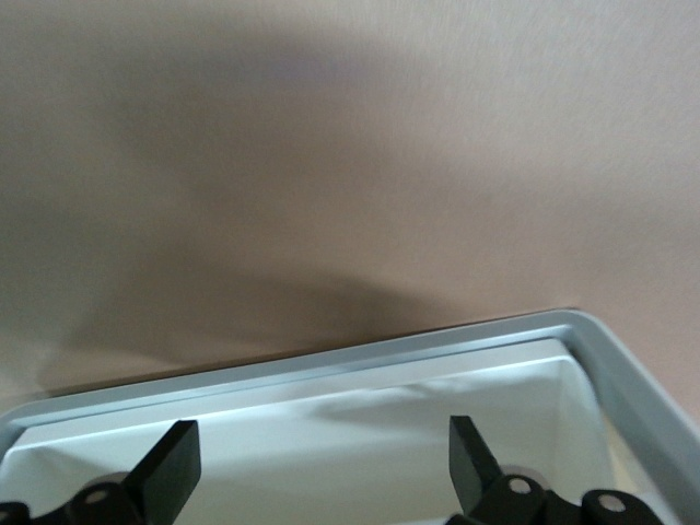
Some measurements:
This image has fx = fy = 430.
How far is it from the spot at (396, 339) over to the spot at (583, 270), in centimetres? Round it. Just about 8 centimetres.
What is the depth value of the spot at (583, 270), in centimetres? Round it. 17 centimetres from the camera.
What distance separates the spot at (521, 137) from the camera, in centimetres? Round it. Somewhere near 15 centimetres.
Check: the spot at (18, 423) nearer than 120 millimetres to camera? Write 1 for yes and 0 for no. 0
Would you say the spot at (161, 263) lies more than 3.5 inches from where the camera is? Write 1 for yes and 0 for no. 1
